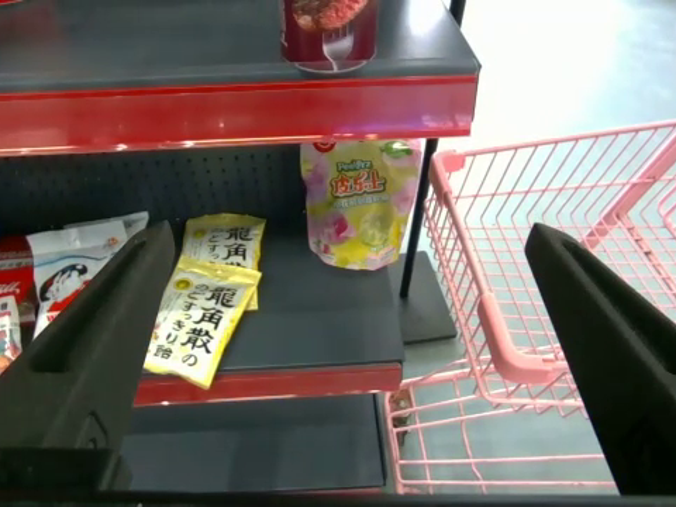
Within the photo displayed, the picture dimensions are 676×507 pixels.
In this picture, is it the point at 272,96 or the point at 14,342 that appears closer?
the point at 272,96

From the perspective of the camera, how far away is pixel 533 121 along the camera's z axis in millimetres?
2154

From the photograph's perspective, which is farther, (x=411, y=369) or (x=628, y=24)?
(x=628, y=24)

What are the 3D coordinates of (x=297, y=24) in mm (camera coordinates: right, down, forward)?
(-25, -140, 283)

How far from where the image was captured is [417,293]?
1.324 m

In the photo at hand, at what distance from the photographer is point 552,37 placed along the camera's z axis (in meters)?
2.690

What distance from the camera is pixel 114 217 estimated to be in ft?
2.507

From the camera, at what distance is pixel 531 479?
101.4 cm

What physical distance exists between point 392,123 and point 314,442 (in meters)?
0.794

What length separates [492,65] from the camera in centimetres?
247.1

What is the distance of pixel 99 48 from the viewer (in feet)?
1.048

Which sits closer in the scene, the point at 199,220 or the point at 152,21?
the point at 152,21

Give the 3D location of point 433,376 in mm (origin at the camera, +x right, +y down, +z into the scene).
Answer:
(216, 282, 1077)

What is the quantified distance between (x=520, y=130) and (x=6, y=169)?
1.985 metres

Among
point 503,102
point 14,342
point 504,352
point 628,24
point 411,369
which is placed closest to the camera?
point 504,352

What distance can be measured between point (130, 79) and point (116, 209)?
0.529 meters

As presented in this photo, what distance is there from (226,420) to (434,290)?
2.206ft

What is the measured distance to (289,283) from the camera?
2.337ft

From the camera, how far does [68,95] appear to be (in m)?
0.292

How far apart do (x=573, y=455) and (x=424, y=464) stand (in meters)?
0.344

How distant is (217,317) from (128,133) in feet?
1.234

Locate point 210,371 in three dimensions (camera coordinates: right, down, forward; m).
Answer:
(-0.165, 0.152, 0.591)

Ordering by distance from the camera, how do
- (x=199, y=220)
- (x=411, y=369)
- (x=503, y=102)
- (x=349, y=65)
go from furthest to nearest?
1. (x=503, y=102)
2. (x=411, y=369)
3. (x=199, y=220)
4. (x=349, y=65)
